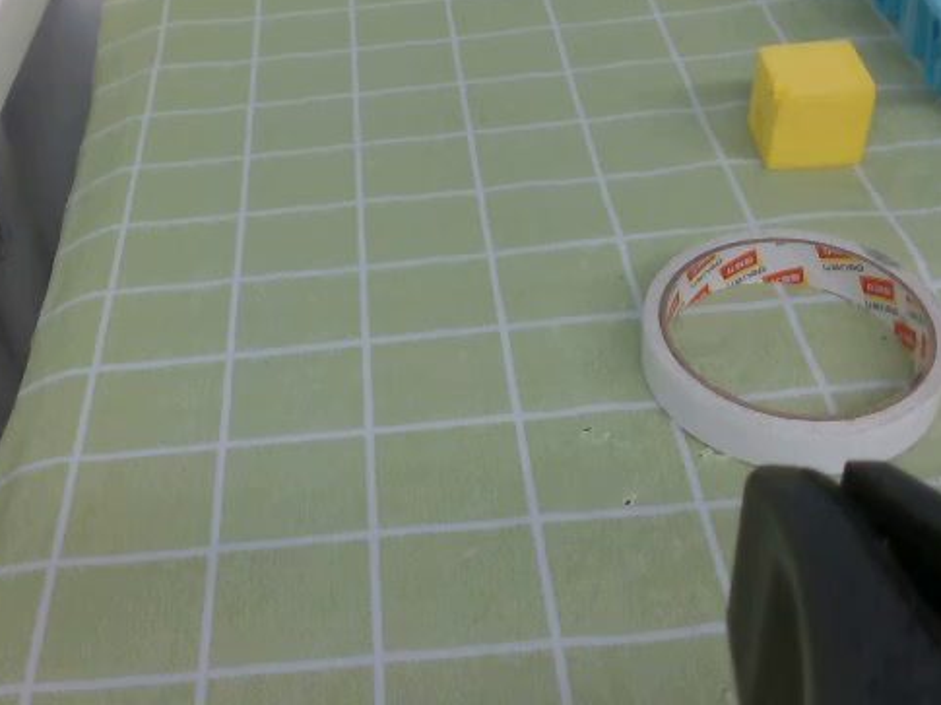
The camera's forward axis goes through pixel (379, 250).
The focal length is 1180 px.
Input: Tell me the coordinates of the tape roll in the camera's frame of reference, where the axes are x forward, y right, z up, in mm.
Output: 360, 109, -54
